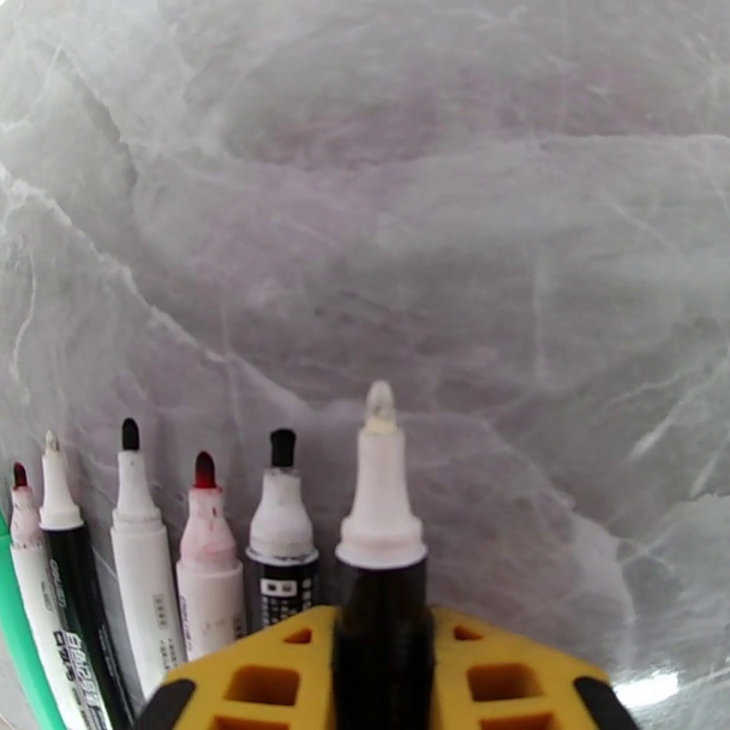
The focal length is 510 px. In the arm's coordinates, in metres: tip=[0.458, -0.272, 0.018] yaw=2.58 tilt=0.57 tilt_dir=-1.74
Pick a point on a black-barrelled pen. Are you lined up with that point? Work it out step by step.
Black-barrelled pen: pixel (382, 527)
Spot straight below the gripper: (400, 627)
Offset right in the image ≈ 0.002 m
Offset up in the image ≈ 0.026 m
Image right, in the arm's axes = (cos(yaw), sin(yaw)) = (cos(2.58), sin(2.58)) = (-0.846, 0.533)
Image up, in the arm's axes = (-sin(yaw), cos(yaw)) = (-0.533, -0.846)
Move = offset right · image right + offset up · image up = 0.002 · (-0.846, 0.533) + 0.026 · (-0.533, -0.846) = (-0.016, -0.021) m
Target = tip + move = (0.458, -0.272) + (-0.016, -0.021) = (0.442, -0.293) m
Length of the move = √((-0.016)² + (-0.021)²) = 0.026 m
Lined up (within 0.02 m)? 0.026 ≥ 0.02, so no
